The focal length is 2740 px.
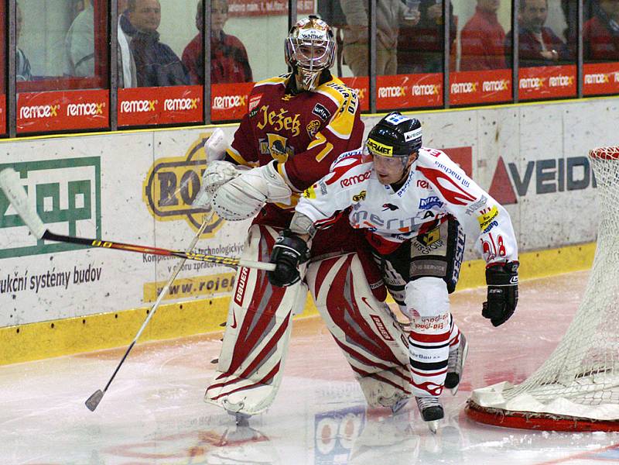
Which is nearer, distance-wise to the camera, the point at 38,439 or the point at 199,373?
the point at 38,439

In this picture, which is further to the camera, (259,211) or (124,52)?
(124,52)

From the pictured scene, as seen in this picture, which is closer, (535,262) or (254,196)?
(254,196)

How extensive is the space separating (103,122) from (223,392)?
3438 millimetres

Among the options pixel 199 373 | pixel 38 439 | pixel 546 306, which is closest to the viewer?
pixel 38 439

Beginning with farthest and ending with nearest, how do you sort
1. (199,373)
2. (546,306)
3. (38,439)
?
(546,306), (199,373), (38,439)

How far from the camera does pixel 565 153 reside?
18062mm

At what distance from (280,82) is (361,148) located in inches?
25.2

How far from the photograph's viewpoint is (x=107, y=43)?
44.5 ft

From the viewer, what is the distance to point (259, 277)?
407 inches

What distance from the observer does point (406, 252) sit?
10.2 m

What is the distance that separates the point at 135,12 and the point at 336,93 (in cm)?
375

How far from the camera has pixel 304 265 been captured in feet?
34.1

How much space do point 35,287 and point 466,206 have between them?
3498mm

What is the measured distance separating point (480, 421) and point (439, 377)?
0.52 metres

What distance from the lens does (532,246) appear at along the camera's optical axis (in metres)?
17.5

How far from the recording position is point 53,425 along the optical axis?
34.4 ft

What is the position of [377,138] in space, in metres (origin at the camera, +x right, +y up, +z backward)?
(0.23, 0.32, -9.45)

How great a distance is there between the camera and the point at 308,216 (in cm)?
970

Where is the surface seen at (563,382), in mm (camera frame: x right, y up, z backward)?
(979, -576, -10562)

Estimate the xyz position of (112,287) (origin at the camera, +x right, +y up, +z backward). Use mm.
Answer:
(-958, -269, -13352)

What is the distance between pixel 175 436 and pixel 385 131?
58.7 inches

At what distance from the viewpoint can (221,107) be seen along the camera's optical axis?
14.6m
